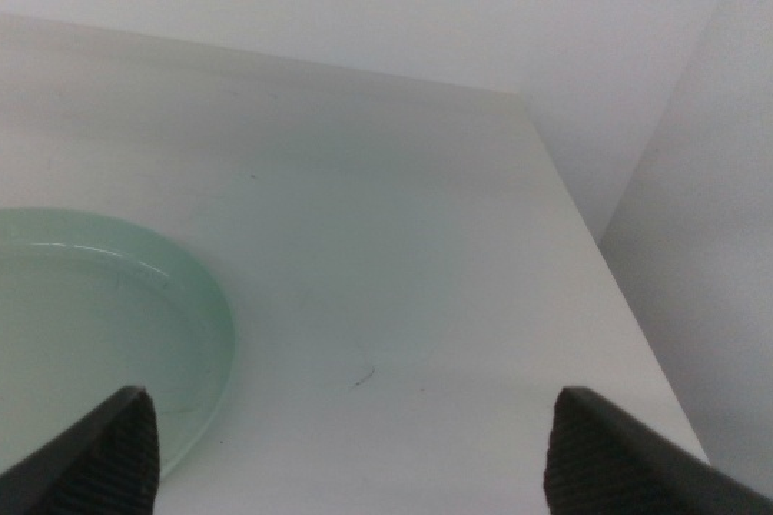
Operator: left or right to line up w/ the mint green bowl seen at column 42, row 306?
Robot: left
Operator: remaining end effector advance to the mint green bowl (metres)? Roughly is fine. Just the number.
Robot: 0.18
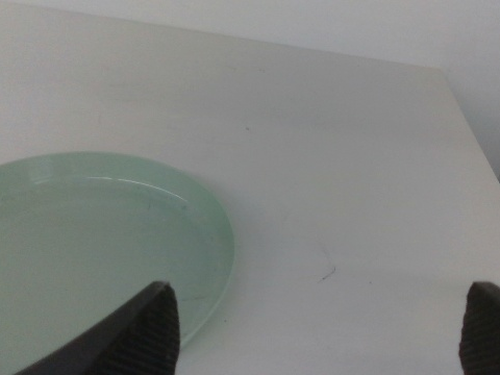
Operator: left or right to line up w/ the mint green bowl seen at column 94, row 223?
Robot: left
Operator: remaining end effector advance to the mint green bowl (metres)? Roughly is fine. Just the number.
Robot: 0.18
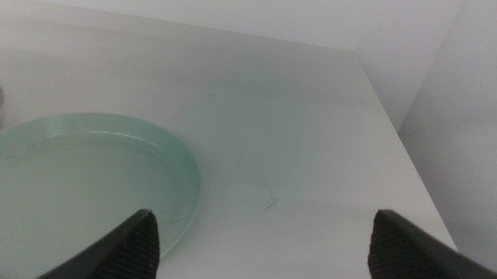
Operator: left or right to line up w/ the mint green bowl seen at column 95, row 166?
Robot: left
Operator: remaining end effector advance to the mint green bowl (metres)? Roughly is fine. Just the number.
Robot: 0.18
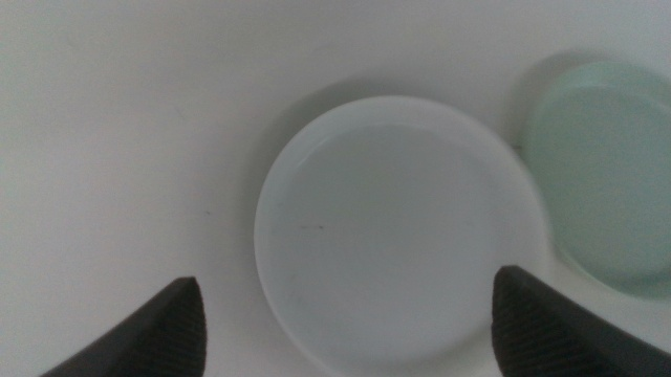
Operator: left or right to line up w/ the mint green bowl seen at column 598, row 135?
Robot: right
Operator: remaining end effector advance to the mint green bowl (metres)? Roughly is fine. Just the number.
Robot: 0.26
